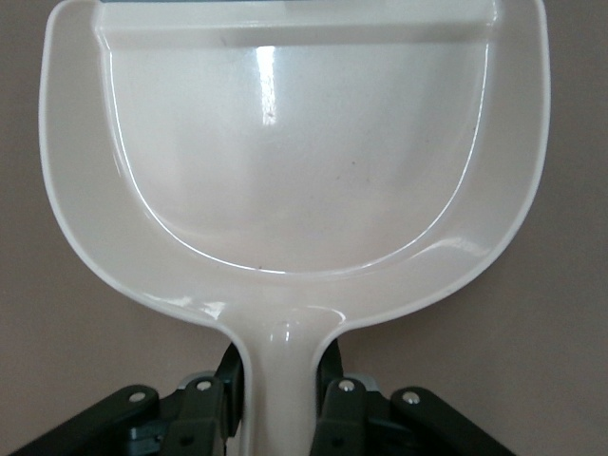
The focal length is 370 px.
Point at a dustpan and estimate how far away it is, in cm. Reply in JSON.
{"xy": [286, 173], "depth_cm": 20.0}
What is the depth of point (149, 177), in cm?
20.2
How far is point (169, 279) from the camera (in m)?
0.162
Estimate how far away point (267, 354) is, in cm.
13.7
